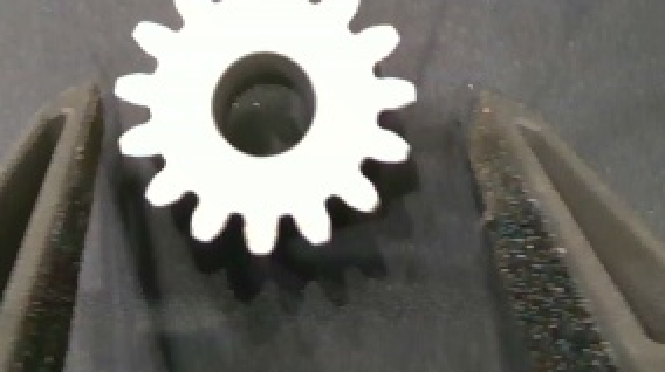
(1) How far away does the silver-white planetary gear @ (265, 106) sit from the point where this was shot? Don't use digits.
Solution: Thirteen centimetres.
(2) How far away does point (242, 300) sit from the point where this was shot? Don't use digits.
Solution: Thirteen centimetres.
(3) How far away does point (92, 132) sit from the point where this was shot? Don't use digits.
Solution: Eleven centimetres.
